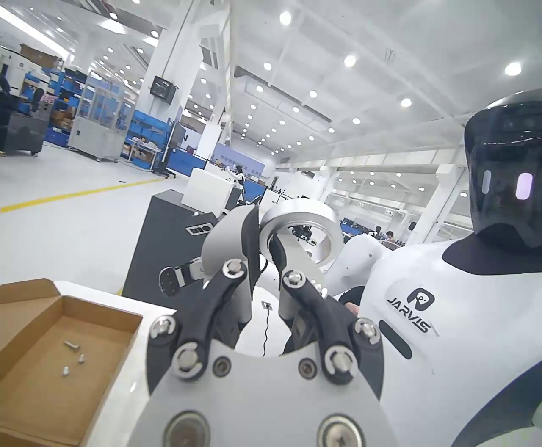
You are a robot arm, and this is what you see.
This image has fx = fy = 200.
(1) how far away is the spot at pixel (327, 254) from the camera in this shot
[feet]
Solution: The spot at pixel (327, 254) is at a depth of 0.4 ft.
(2) quick q: the spot at pixel (150, 228) under 7 ft from the cam? Reply YES or NO.
Solution: YES
(3) Between the spot at pixel (166, 29) and the spot at pixel (208, 185), which is further from where the shot was taken?
Solution: Seen from the camera, of the spot at pixel (208, 185) and the spot at pixel (166, 29) the further one is the spot at pixel (166, 29).
(4) For this image, determine the depth of the spot at pixel (256, 26). [feet]
Solution: The picture puts the spot at pixel (256, 26) at a depth of 15.5 ft.
(5) What margin of depth does the spot at pixel (61, 226) have over the spot at pixel (404, 308), in feet?
Solution: Relative to the camera, the spot at pixel (61, 226) is deeper than the spot at pixel (404, 308) by 5.7 ft.
(6) Please determine how far apart the spot at pixel (166, 29) and the spot at pixel (150, 228) are. [feet]
Solution: Measured point to point, the spot at pixel (166, 29) and the spot at pixel (150, 228) are 20.8 ft apart.
(7) Next, the distance between the spot at pixel (327, 254) and the spot at pixel (208, 185). [feet]
Solution: As the crow flies, the spot at pixel (327, 254) to the spot at pixel (208, 185) is 4.2 ft.
